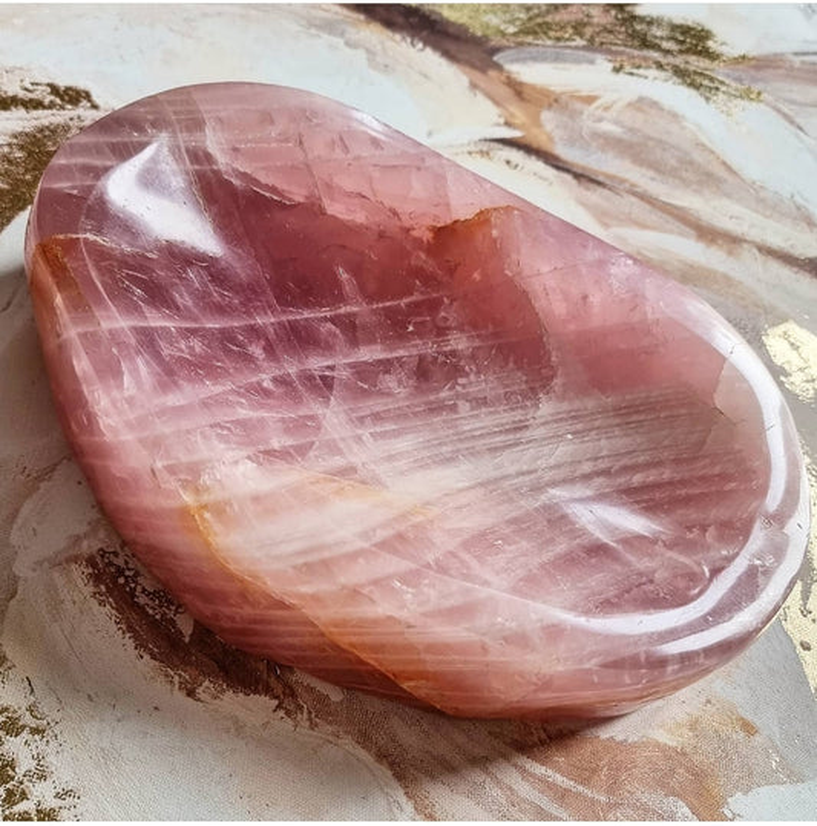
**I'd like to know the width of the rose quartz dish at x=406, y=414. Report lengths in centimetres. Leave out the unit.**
9

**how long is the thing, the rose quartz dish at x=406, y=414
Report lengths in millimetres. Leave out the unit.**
150

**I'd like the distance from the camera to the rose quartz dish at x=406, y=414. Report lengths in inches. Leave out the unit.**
12

